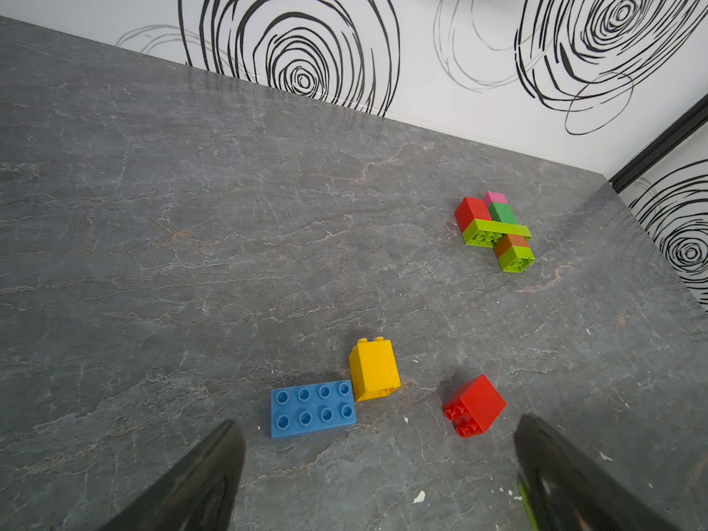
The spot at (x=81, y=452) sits 8.0 inches from the camera.
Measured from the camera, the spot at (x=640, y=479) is 11.4 inches away.
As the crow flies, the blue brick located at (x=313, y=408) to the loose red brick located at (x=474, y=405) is 5.5 inches.
